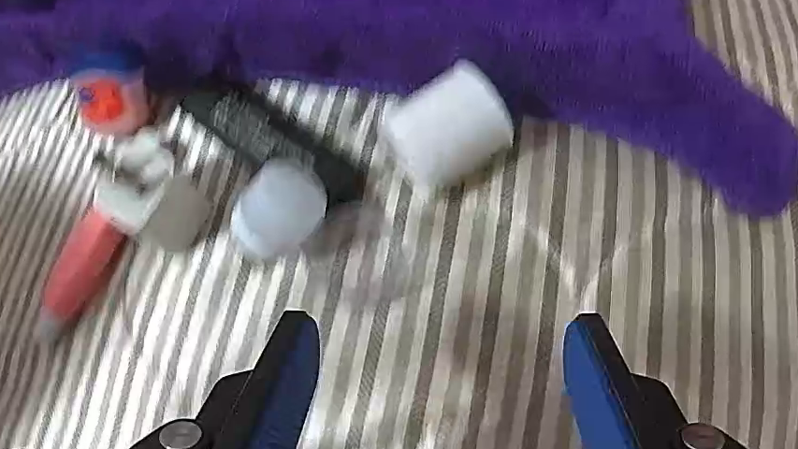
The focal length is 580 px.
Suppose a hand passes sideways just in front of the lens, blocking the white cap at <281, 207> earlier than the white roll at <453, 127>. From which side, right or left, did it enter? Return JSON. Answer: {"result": "left"}
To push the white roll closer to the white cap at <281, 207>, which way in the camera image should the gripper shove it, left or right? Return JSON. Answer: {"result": "left"}
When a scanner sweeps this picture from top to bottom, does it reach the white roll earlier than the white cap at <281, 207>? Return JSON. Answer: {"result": "yes"}
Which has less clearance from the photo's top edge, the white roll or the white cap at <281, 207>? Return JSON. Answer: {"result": "the white roll"}
